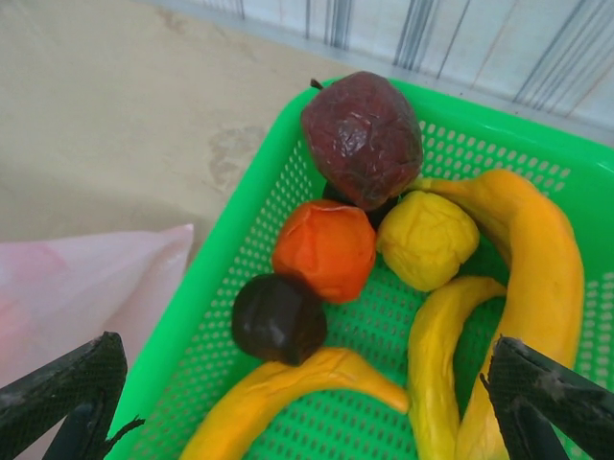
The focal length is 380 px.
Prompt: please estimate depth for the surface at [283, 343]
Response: ~223 millimetres

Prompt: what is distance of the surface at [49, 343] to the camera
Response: ~238 millimetres

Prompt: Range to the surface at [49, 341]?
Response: ~238 millimetres

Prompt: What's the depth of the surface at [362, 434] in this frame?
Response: ~256 millimetres

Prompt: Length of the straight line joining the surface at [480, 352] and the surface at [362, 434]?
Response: ~103 millimetres

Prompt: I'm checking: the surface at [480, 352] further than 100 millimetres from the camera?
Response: yes

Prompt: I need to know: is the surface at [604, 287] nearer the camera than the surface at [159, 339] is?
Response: no

